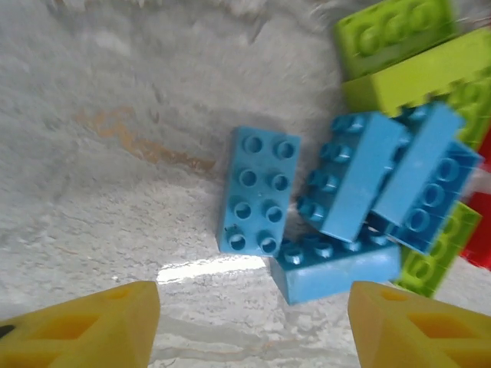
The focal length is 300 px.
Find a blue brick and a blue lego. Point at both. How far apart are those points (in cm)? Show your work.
Blue brick: pixel (357, 157), depth ≈ 14.4 cm
Blue lego: pixel (265, 156), depth ≈ 14.7 cm
Offset across the image ≈ 4.4 cm
Depth offset = 14.7 − 14.4 = 0.3 cm
Distance = √(offset across the image² + depth offset²) = √(4.4² + 0.3²) = 4.4 cm
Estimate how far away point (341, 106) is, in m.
0.17
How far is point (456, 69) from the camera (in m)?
0.15
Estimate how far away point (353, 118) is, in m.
0.15
